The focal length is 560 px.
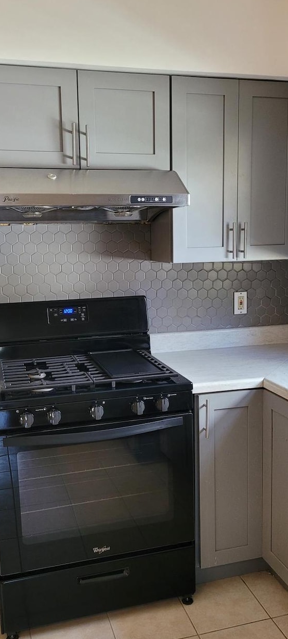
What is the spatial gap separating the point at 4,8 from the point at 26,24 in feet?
0.29

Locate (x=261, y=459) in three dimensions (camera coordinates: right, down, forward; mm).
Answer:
(488, 582, 2350)

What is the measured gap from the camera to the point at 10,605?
2055 mm

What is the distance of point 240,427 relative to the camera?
2300 mm

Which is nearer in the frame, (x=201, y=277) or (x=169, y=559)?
(x=169, y=559)

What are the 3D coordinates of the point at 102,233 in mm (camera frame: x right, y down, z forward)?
(-194, -401, 2645)

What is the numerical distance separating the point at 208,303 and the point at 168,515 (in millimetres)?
1096

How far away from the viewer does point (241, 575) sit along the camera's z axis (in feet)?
8.05

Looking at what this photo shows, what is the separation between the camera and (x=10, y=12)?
2077mm

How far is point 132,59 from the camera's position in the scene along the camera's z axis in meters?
2.23

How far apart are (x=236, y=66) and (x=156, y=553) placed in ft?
6.59

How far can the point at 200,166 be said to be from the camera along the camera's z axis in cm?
245

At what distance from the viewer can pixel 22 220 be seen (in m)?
2.39

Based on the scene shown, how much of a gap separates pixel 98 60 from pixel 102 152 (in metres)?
0.34

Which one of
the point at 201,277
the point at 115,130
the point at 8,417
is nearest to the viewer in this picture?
the point at 8,417

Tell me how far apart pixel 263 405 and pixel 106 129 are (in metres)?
1.29

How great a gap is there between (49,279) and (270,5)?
4.91 feet

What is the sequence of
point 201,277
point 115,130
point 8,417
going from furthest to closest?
1. point 201,277
2. point 115,130
3. point 8,417

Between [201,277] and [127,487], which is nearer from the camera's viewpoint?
[127,487]

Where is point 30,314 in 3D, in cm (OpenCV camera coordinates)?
(-51, -2, 255)

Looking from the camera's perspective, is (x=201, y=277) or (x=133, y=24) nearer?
(x=133, y=24)

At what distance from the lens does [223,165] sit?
2481 mm

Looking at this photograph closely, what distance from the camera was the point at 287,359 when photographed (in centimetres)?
260
